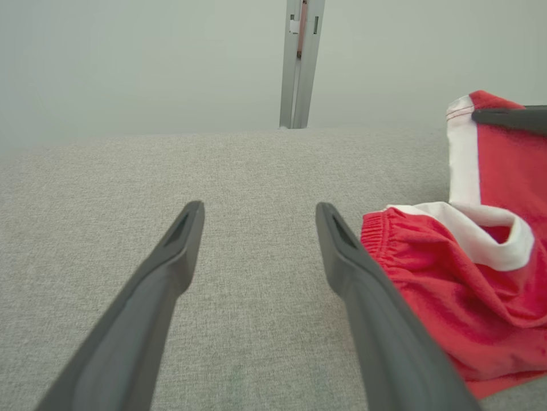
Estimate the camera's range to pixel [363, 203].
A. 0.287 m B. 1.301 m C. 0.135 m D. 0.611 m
A.
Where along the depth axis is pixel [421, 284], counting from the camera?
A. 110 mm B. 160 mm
B.
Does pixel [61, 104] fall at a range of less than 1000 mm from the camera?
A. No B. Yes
B.
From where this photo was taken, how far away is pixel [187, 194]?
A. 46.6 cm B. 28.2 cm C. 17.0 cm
B.
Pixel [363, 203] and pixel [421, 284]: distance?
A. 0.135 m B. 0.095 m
A.
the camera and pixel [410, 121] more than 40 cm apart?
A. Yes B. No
A.
